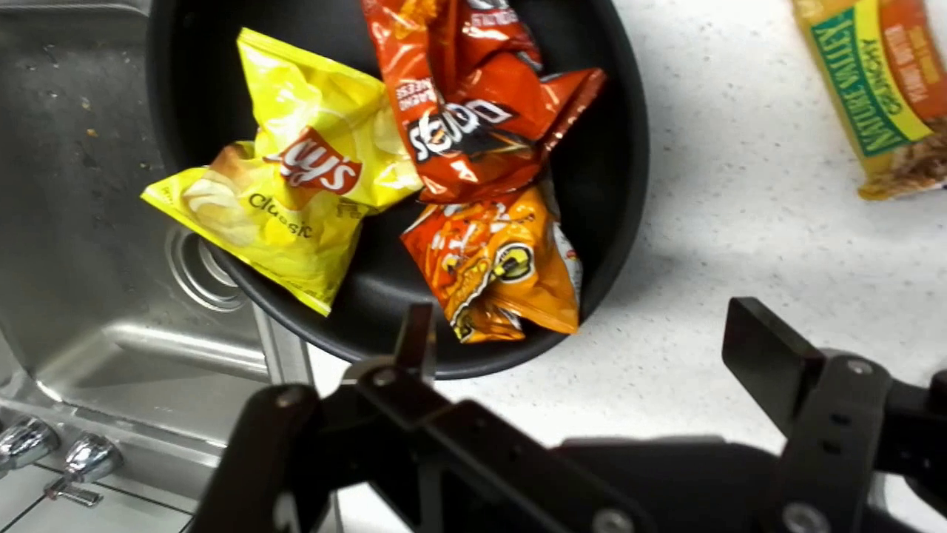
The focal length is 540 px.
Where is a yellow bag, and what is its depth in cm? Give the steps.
Pixel: (281, 198)
Edge pixels: (236, 256), (356, 71)
Size in pixels = sqrt((356 - 236)^2 + (256 - 71)^2) = 221 px
Real size ≈ 12.6 cm
Depth = focal length * real size / size in pixels = 540 * 12.6 / 221 = 30.8 cm
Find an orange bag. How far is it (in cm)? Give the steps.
Pixel: (491, 250)
Edge pixels: (428, 283), (576, 255)
Size in pixels = sqrt((576 - 428)^2 + (283 - 255)^2) = 151 px
Real size ≈ 8.3 cm
Depth = focal length * real size / size in pixels = 540 * 8.3 / 151 = 29.7 cm
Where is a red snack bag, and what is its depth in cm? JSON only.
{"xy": [484, 115], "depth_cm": 25.0}
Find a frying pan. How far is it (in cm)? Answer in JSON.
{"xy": [202, 112], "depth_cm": 33.5}
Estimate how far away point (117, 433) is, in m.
0.584
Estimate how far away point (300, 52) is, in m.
0.280
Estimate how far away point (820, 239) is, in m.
0.286
